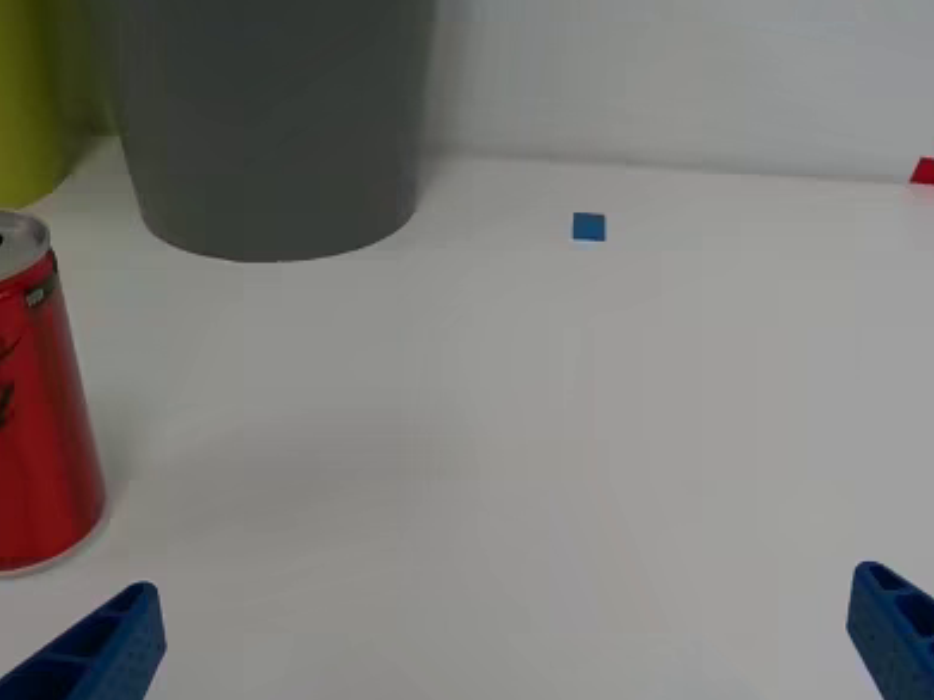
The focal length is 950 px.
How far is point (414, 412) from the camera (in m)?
0.38
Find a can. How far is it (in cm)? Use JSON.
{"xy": [3, 395], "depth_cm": 25.9}
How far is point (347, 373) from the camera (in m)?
0.40
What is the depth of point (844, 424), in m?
0.39
